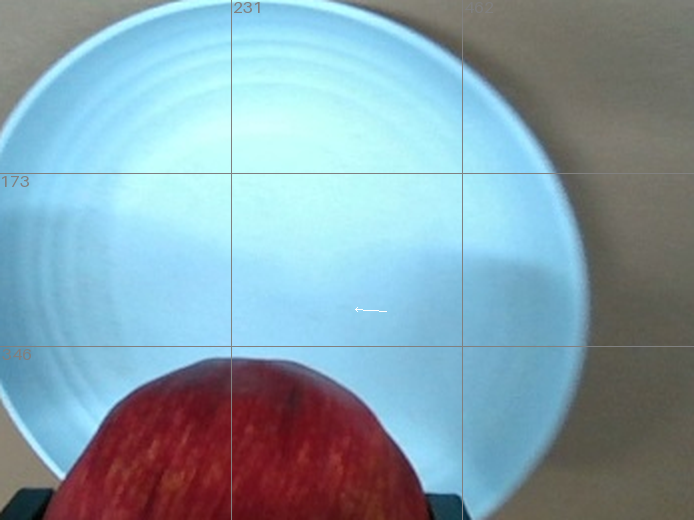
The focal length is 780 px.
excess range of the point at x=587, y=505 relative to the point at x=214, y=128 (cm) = 3.7
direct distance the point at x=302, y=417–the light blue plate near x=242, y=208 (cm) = 13.5
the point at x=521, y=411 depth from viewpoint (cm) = 25.3
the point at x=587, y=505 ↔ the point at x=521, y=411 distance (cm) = 6.0
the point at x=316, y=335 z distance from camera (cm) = 26.7
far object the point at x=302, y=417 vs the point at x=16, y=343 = point at x=16, y=343
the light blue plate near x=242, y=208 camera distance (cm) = 25.7
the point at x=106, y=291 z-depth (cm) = 26.9
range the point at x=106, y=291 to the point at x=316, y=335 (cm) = 7.6
